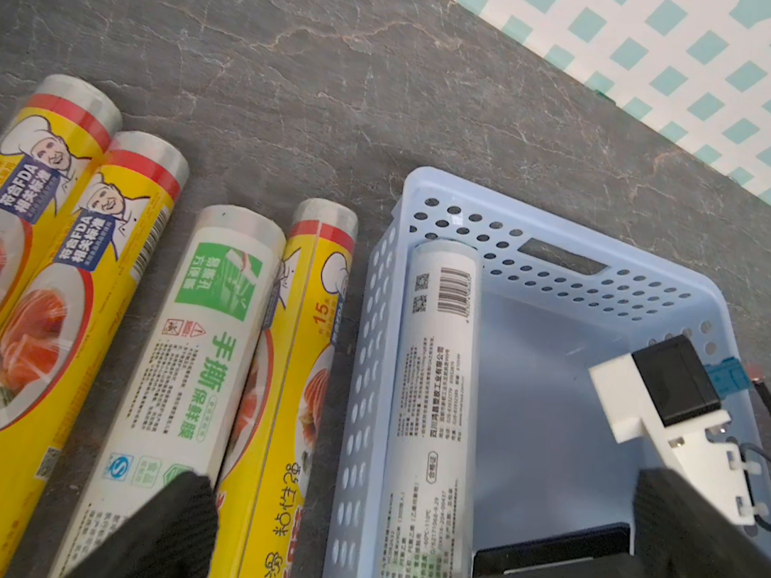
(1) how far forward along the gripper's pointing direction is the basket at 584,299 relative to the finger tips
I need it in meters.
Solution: Approx. 0.233 m.
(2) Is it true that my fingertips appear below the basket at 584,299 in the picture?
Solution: Yes.
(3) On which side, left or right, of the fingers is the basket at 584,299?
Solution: Right.
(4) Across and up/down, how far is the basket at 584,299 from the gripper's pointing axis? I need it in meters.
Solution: 0.125 m right, then 0.114 m down.
